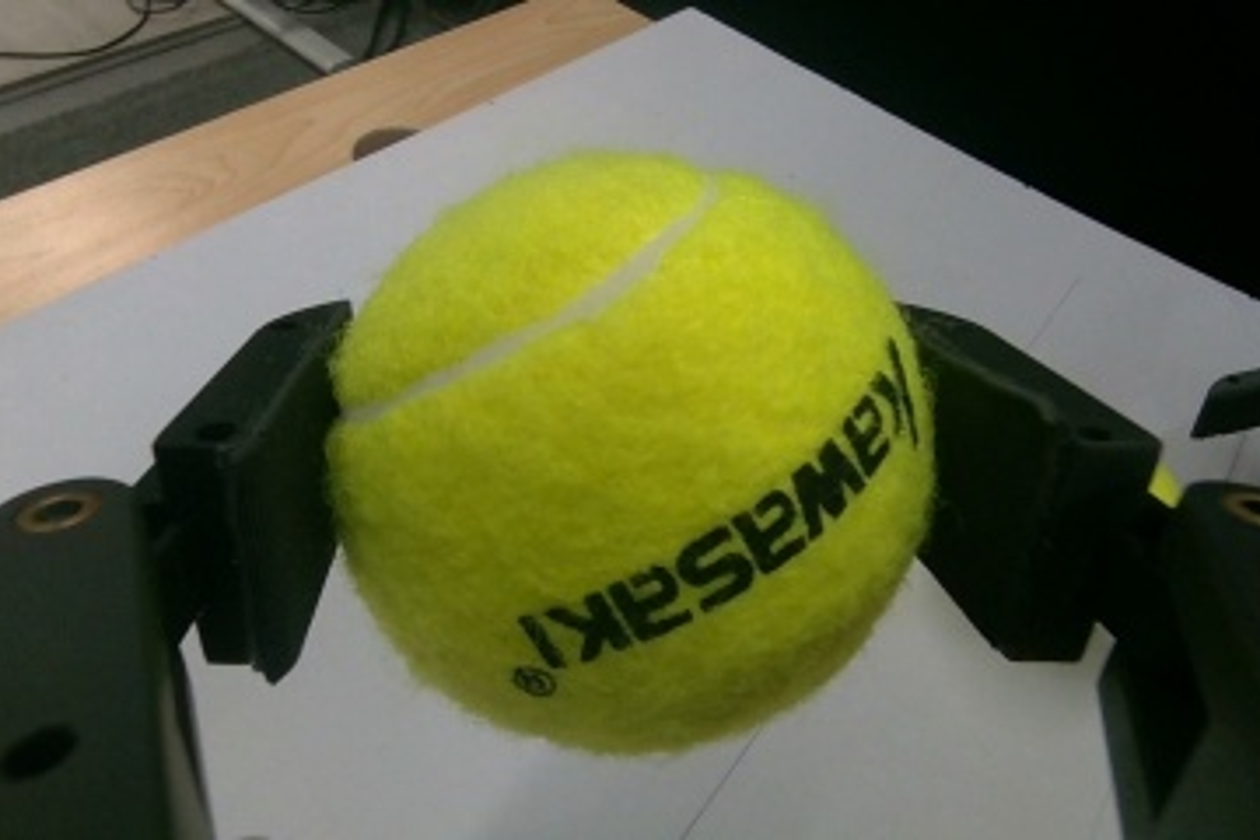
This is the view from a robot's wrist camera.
What's the grasp width for the tennis ball near (631,446) (inches)? Reply in plain English. Answer: I'd say 2.7 in.
